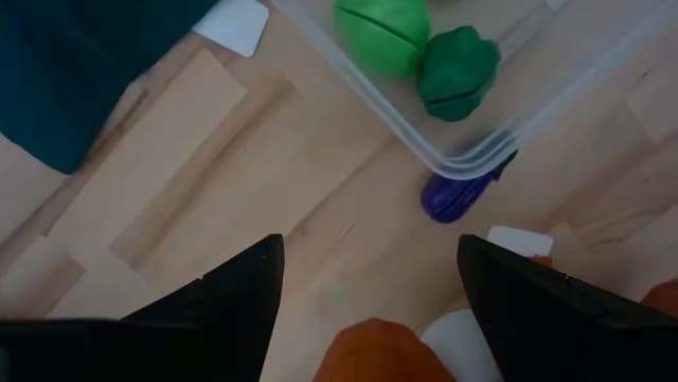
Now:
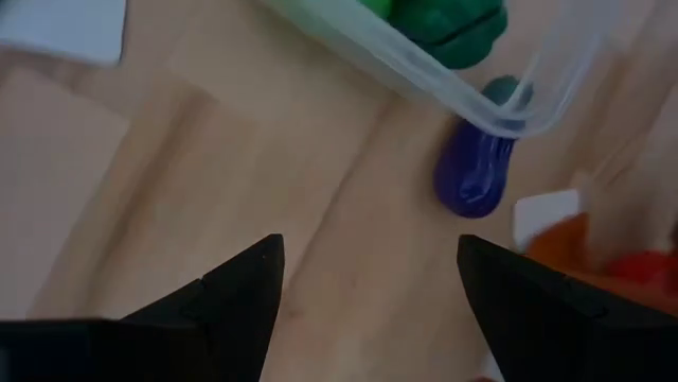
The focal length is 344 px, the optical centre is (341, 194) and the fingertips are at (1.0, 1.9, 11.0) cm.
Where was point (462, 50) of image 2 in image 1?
[444, 111]
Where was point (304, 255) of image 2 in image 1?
[320, 203]
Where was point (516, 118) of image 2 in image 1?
[451, 166]
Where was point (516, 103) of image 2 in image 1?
[464, 158]
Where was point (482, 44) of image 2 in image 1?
[457, 111]
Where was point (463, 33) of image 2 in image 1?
[445, 101]
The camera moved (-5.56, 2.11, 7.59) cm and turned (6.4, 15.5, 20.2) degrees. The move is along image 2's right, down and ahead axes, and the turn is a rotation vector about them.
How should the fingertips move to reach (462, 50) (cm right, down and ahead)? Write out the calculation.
Same point in image 1: (444, 111)
Lens distortion: small
Without the rotation = (444, 111) rotated by (-6.4, -15.5, -20.2) degrees = (322, 139)
Disparity in x = 322 - 462 = -140 px
Pixels from centre = 322 - 341 = -19 px
Depth = (focal length * move right - pixels from centre * move ahead) / disparity = (344 * (-5.56) - (-19) * 7.59) / (-140) = (-1912.64 - (-144.21)) / (-140) = -1768.43 / (-140) = 12.6 cm
Right of the camera = (x - centre x) * depth / focal length = (462 - 341) * 12.6 / 344 = 4.4 cm
Down from the camera = (y - centre y) * depth / focal length = (50 - 194) * 12.6 / 344 = -5.3 cm
Offset = (right, down, depth) - fingertips = (4.4, -5.3, 12.6) - (1.0, 1.9, 11.0) = (3.4, -7.2, 1.6) cm
Is that point where the fingertips would close? no
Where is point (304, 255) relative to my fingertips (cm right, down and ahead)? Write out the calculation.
Same point in image 1: (320, 203)
Lens distortion: small
Without the rotation = (320, 203) rotated by (-6.4, -15.5, -20.2) degrees = (236, 267)
Disparity in x = 236 - 304 = -68 px
Pixels from centre = 236 - 341 = -105 px
Depth = (focal length * move right - pixels from centre * move ahead) / disparity = (344 * (-5.56) - (-105) * 7.59) / (-68) = (-1912.64 - (-796.95)) / (-68) = -1115.69 / (-68) = 16.4 cm
Right of the camera = (x - centre x) * depth / focal length = (304 - 341) * 16.4 / 344 = -1.8 cm
Down from the camera = (y - centre y) * depth / focal length = (255 - 194) * 16.4 / 344 = 2.9 cm
Offset = (right, down, depth) - fingertips = (-1.8, 2.9, 16.4) - (1.0, 1.9, 11.0) = (-2.8, 1.0, 5.4) cm
Is that point where the fingertips would close? no
